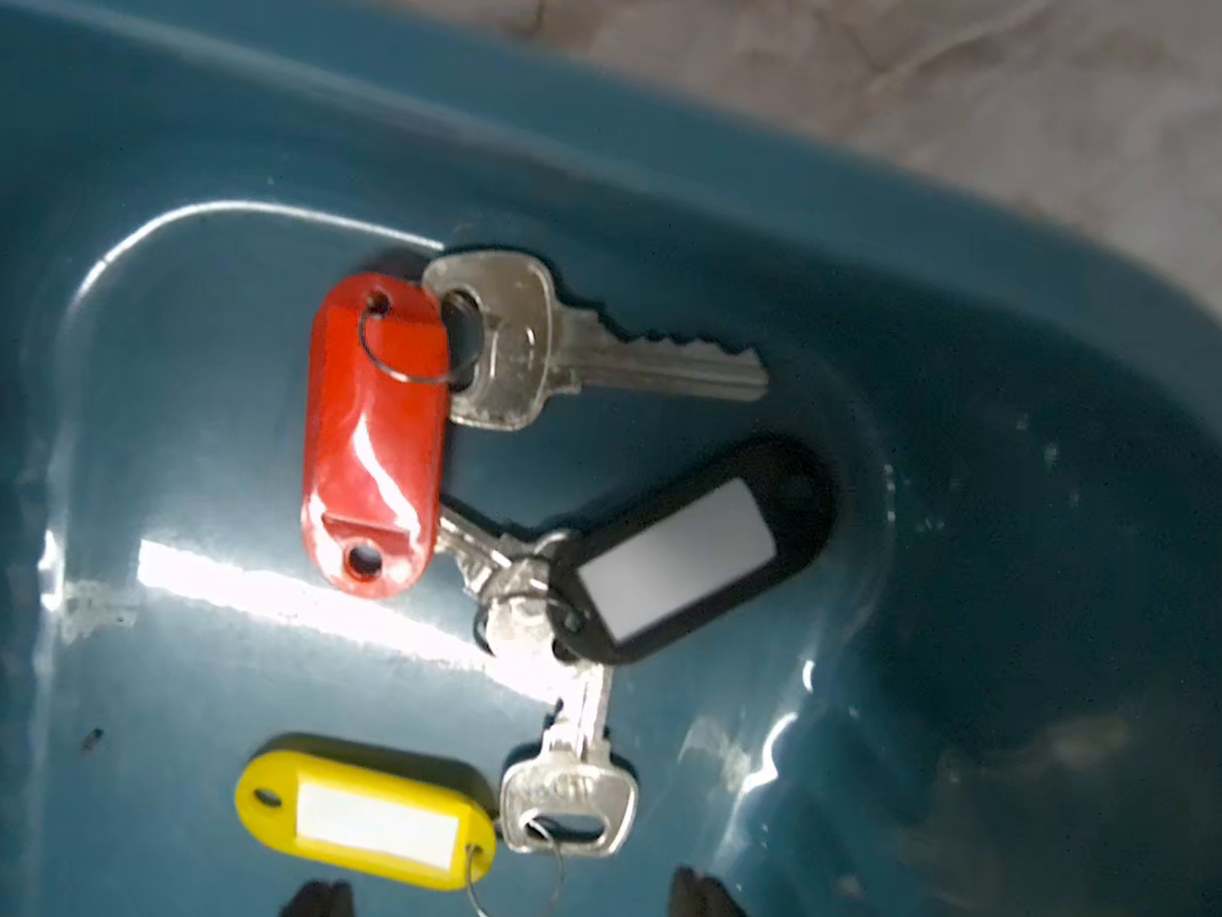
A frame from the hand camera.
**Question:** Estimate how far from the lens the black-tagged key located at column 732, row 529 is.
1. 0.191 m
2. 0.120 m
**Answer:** 2

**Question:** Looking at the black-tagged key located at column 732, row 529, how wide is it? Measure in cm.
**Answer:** 2.1 cm

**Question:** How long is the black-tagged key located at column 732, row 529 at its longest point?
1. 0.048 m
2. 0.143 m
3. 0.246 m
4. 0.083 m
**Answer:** 1

